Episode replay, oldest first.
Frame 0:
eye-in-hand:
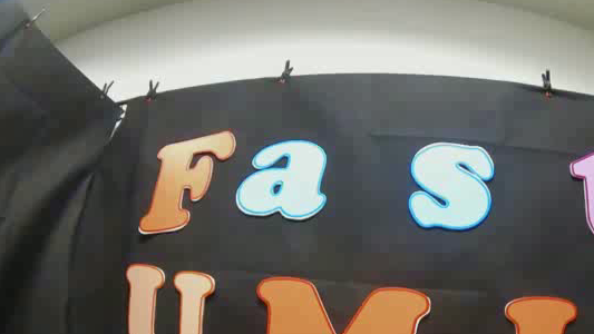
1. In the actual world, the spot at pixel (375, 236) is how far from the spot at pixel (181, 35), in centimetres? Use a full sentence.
Taking depth into account, the spot at pixel (375, 236) and the spot at pixel (181, 35) are 204.3 centimeters apart.
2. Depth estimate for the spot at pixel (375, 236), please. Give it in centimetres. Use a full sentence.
In this image, the depth of the spot at pixel (375, 236) is roughly 73.3 centimeters.
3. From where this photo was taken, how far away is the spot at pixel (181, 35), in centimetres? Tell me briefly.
The depth of the spot at pixel (181, 35) is 211.9 centimeters.
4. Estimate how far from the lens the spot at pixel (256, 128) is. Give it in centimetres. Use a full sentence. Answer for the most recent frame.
The estimated depth of the spot at pixel (256, 128) from the camera is 103.9 centimeters.
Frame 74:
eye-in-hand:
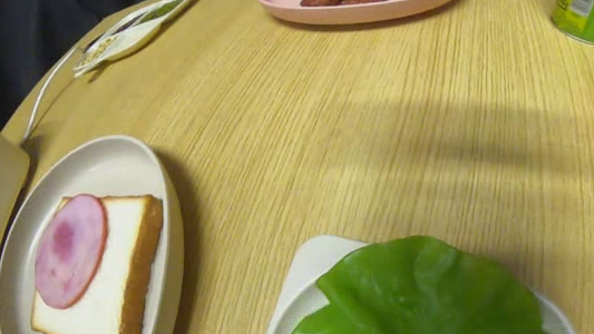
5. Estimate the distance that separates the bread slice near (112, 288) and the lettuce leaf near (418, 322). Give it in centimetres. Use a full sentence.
Between the bread slice near (112, 288) and the lettuce leaf near (418, 322), the distance is 16.6 centimeters.
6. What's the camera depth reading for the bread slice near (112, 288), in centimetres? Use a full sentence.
From where the picture was taken, the bread slice near (112, 288) is about 18.0 centimeters away.
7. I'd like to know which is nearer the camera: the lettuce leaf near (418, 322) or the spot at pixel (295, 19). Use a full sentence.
In the comparison between the lettuce leaf near (418, 322) and the spot at pixel (295, 19), the closer to the camera is the lettuce leaf near (418, 322).
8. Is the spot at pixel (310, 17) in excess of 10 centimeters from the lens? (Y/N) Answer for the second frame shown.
Y.
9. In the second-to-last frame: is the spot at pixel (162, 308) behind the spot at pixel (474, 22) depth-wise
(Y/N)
N.
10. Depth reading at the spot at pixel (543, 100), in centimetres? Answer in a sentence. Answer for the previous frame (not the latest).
The camera's distance to the spot at pixel (543, 100) comes out to 86.4 centimeters.
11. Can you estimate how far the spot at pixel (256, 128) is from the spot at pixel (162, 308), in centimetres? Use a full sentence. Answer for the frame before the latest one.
From the spot at pixel (162, 308) to the spot at pixel (256, 128) it is 59.5 centimeters.
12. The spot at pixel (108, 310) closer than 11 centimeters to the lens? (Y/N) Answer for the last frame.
N.
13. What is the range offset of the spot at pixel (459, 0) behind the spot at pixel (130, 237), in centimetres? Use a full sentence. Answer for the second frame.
With the spot at pixel (130, 237) set to zero depth, the spot at pixel (459, 0) sits at 9.8 centimeters.
